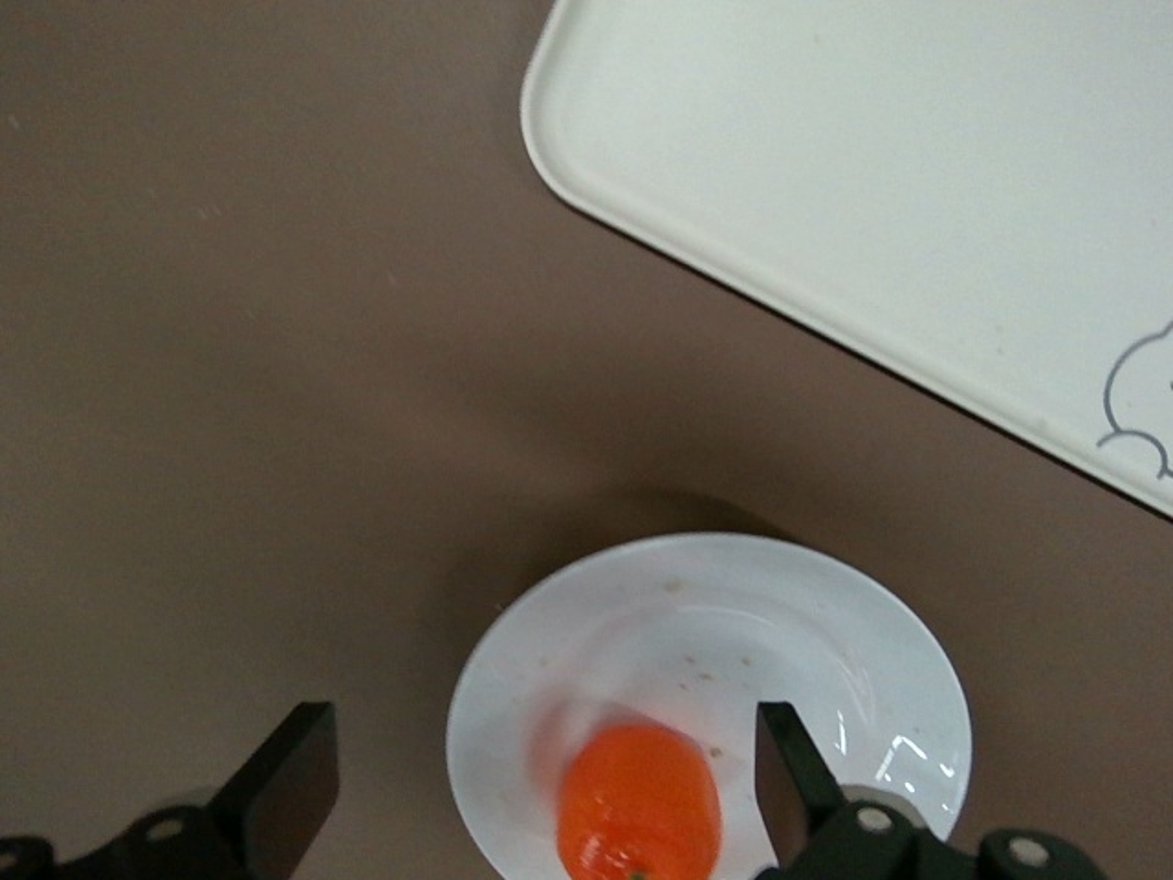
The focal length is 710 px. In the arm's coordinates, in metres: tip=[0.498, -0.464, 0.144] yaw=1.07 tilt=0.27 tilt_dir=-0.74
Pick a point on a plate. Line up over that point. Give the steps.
Plate: pixel (734, 607)
Going straight down, the gripper lands at: (590, 473)
Error right in the picture ~ 0.062 m
Error up in the picture ~ -0.055 m
Picture right, in the arm's axes = (cos(yaw), sin(yaw)) = (cos(1.07), sin(1.07)) = (0.480, 0.877)
Picture up, in the arm's axes = (-sin(yaw), cos(yaw)) = (-0.877, 0.480)
Move = error right * picture right + error up * picture up = 0.062 * (0.480, 0.877) + (-0.055) * (-0.877, 0.480) = (0.078, 0.028) m
New position = tip + move = (0.498, -0.464) + (0.078, 0.028) = (0.576, -0.436) m
Distance to move = sqrt(0.078**2 + 0.028**2) = 0.083 m
Lined up to begin with (within 0.02 m)? 0.083 >= 0.02, so no
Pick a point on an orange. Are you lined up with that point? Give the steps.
Orange: pixel (640, 800)
Going straight down, the gripper lands at: (590, 473)
Error right in the picture ~ 0.022 m
Error up in the picture ~ -0.124 m
Picture right, in the arm's axes = (cos(yaw), sin(yaw)) = (cos(1.07), sin(1.07)) = (0.480, 0.877)
Picture up, in the arm's axes = (-sin(yaw), cos(yaw)) = (-0.877, 0.480)
Move = error right * picture right + error up * picture up = 0.022 * (0.480, 0.877) + (-0.124) * (-0.877, 0.480) = (0.119, -0.040) m
New position = tip + move = (0.498, -0.464) + (0.119, -0.040) = (0.617, -0.504) m
Distance to move = sqrt(0.119**2 + (-0.040)**2) = 0.126 m
Lined up (within 0.02 m)? 0.126 >= 0.02, so no
